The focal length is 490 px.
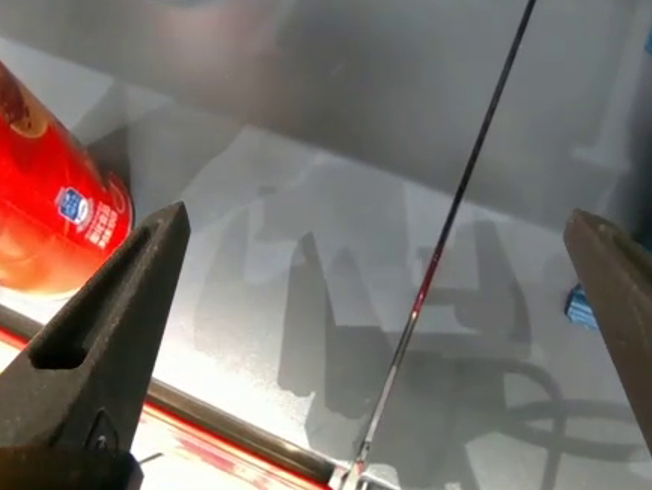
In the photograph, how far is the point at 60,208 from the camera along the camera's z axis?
191 millimetres

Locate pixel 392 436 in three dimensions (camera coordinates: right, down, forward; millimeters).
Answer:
(26, 75, 193)

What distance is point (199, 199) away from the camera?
238 mm

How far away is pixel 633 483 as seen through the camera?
0.570 feet

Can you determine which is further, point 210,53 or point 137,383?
point 210,53

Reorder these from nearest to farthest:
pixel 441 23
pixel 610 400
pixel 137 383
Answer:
1. pixel 137 383
2. pixel 610 400
3. pixel 441 23

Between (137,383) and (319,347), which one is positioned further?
(319,347)

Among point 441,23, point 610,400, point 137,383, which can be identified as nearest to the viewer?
point 137,383

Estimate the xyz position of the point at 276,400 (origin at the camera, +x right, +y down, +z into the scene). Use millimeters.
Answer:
(-20, 64, 206)

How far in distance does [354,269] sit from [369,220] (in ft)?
0.078

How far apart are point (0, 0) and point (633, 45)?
36.1 centimetres

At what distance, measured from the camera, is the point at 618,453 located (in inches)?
6.99

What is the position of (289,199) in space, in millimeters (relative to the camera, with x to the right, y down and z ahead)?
(-17, -21, 232)

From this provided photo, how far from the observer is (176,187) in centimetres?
24.1

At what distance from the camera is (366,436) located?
196 mm

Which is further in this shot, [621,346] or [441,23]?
[441,23]

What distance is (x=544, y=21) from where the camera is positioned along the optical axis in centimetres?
25.0

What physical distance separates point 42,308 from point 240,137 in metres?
0.123

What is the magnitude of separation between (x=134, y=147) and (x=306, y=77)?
95 millimetres

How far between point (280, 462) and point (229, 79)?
7.42 inches

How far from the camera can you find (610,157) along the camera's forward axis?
8.68 inches

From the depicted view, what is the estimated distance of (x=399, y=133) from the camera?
0.780ft

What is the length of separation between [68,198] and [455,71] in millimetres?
187
